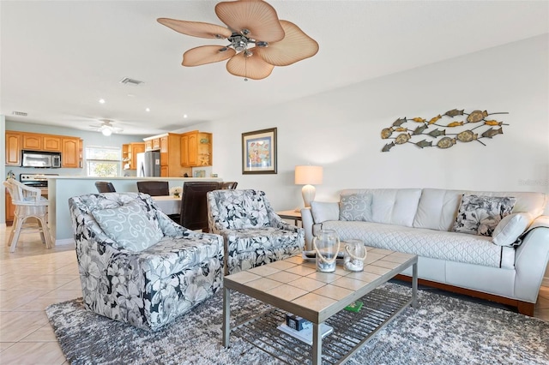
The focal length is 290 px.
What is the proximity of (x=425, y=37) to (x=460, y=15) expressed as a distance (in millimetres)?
374

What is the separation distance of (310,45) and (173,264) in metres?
1.86

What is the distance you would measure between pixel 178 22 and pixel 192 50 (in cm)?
44

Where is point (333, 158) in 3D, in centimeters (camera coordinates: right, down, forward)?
(89, -36, 436)

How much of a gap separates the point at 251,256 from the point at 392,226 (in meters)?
1.55

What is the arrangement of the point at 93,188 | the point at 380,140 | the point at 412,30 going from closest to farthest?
the point at 412,30 → the point at 380,140 → the point at 93,188

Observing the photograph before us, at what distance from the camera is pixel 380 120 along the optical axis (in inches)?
152

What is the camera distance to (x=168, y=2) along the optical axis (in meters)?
2.19

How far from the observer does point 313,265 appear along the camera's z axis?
1.81 meters

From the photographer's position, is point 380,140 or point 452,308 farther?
point 380,140

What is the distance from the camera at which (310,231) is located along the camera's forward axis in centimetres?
341

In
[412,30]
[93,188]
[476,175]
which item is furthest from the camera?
[93,188]

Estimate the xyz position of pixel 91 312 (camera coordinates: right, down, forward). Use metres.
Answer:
(-1.30, 0.92, 2.05)

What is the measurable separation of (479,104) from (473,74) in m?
0.34

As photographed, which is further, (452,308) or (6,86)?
(6,86)

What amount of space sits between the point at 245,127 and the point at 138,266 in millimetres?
4316

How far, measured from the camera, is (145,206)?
2434mm

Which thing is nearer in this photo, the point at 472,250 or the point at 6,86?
the point at 472,250

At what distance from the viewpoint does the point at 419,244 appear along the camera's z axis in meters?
2.56

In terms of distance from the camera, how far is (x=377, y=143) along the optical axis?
388cm

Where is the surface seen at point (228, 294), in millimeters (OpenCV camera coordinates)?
(-252, 615, 1587)

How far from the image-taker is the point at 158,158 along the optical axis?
7.19 metres

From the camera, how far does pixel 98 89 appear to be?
4.18 meters
